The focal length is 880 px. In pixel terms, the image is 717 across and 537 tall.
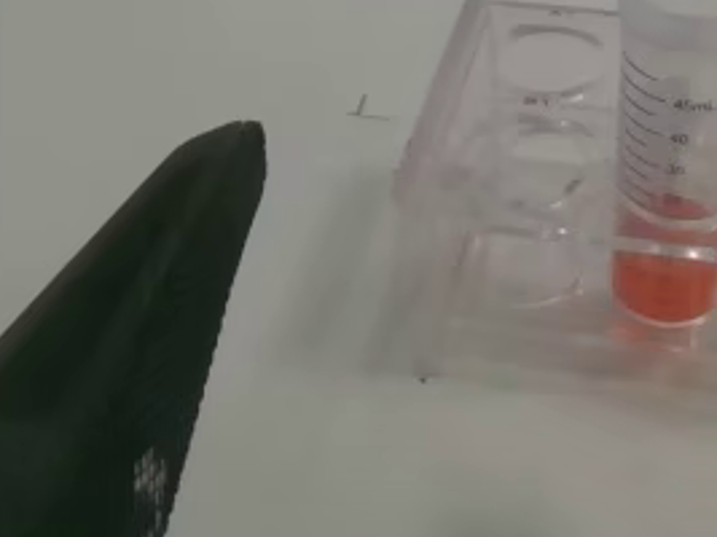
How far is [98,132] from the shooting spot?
0.334 meters

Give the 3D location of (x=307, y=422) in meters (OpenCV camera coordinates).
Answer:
(-0.012, 0.041, 0.246)

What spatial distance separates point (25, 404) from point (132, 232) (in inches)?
0.93

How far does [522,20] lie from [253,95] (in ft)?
0.447

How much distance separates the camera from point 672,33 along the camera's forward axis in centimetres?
15.5

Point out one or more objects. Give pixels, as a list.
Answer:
- clear rack (546,232)

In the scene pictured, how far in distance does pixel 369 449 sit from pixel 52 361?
0.158 meters

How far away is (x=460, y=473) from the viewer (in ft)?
0.749

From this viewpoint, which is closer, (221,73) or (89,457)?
(89,457)

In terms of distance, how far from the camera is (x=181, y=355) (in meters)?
0.099

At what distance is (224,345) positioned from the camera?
0.875ft

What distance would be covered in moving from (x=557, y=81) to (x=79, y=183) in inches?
7.07

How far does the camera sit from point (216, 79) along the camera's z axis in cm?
34.3

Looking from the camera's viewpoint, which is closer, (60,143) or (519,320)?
(519,320)

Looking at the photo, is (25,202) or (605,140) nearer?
(605,140)

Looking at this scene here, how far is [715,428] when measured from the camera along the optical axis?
22.1cm

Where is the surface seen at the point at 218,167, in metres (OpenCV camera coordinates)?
(-0.017, -0.013, 0.111)

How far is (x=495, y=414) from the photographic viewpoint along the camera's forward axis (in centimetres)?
23.6
